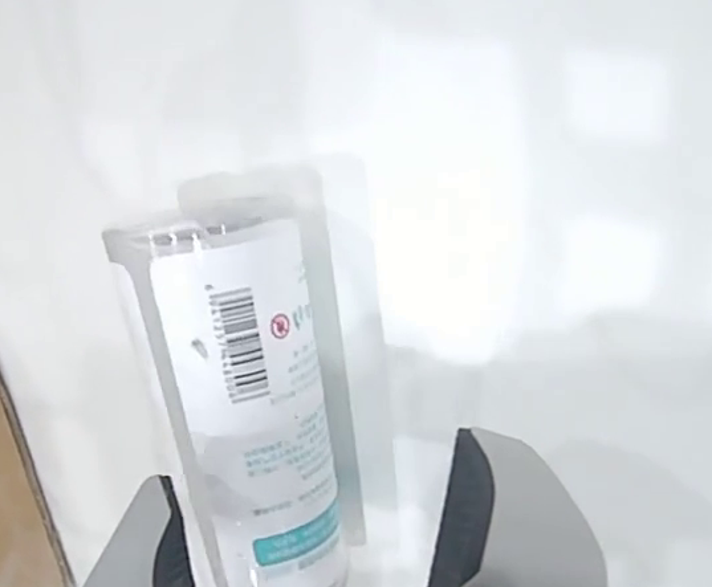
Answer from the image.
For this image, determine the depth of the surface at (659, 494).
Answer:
~0.136 metres
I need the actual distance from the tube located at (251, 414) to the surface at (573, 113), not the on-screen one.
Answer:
~0.087 metres
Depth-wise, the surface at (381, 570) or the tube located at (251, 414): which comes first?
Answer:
the tube located at (251, 414)
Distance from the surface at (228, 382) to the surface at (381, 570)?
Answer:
~0.081 metres
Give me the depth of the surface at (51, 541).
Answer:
~0.238 metres
